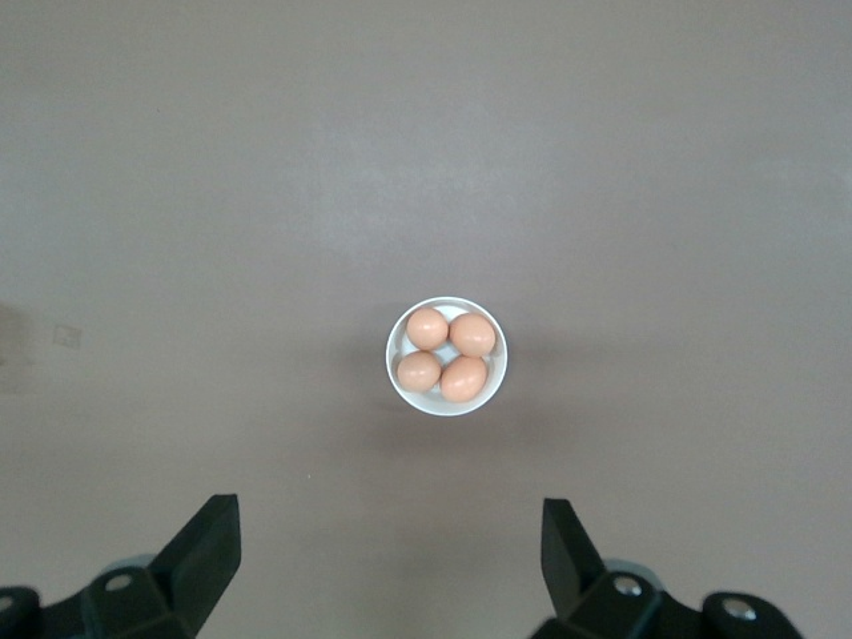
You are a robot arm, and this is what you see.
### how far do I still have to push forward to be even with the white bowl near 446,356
Looks like 368 mm.

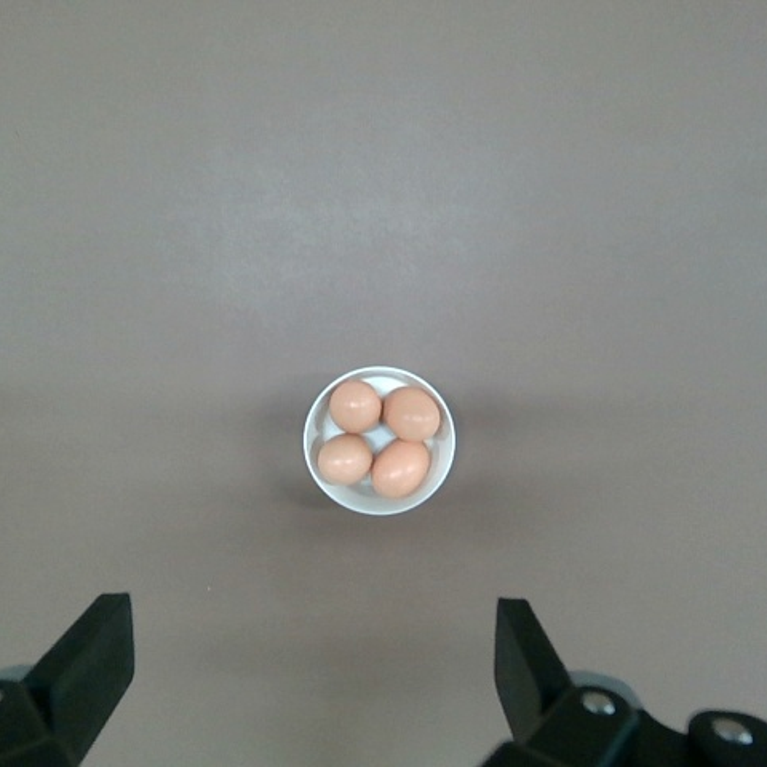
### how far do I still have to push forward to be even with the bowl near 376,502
Looks like 328 mm.

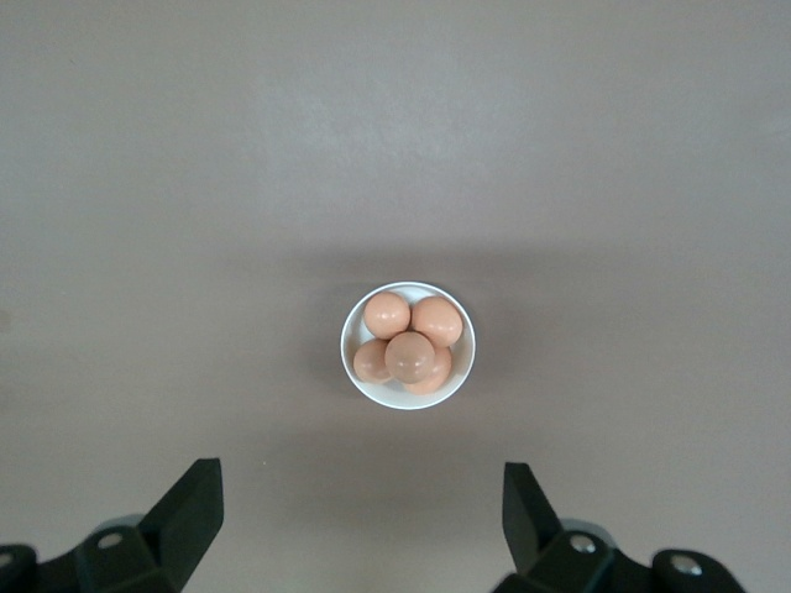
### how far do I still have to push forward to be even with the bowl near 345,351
Looks like 264 mm.

